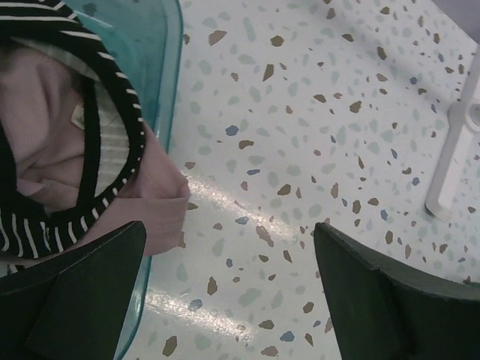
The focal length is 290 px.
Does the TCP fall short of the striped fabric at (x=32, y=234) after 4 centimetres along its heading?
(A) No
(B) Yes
(A) No

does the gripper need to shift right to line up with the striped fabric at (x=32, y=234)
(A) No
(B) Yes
(A) No

